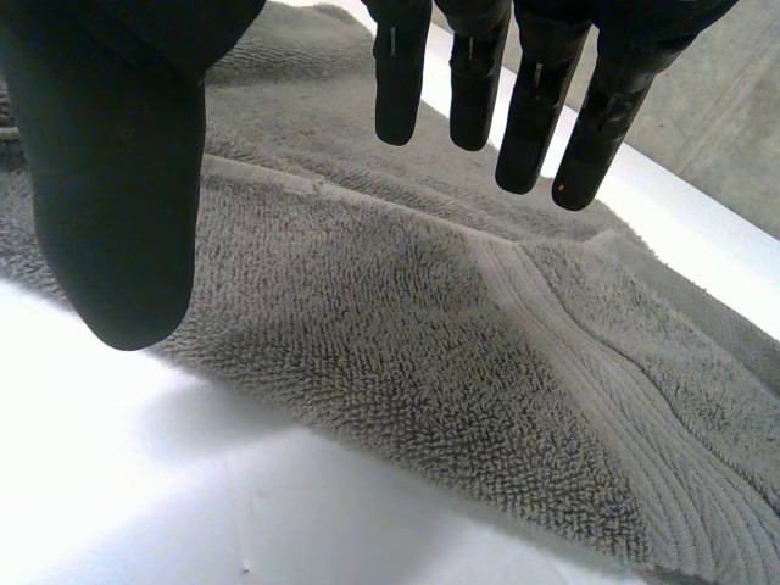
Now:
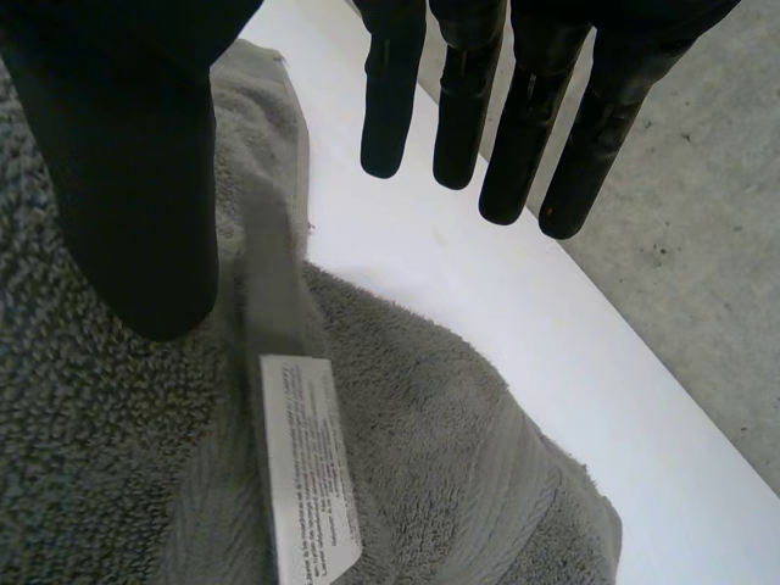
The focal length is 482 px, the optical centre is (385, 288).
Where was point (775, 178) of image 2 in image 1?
out of view
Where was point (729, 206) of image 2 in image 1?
out of view
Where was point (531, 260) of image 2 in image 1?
[766, 264]
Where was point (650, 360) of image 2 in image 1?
out of view
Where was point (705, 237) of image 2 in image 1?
out of view
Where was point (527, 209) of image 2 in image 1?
[727, 209]
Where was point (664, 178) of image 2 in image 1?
out of view
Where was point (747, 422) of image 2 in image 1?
out of view
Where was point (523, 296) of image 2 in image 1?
out of view
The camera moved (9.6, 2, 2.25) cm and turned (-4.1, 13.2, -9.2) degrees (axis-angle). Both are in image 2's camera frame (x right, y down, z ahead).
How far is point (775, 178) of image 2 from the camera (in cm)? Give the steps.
Same point in image 1: out of view, so can't triangulate
Estimated depth: about 44.5 cm
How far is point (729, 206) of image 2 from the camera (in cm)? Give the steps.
Same point in image 1: out of view, so can't triangulate
Estimated depth: about 46.9 cm
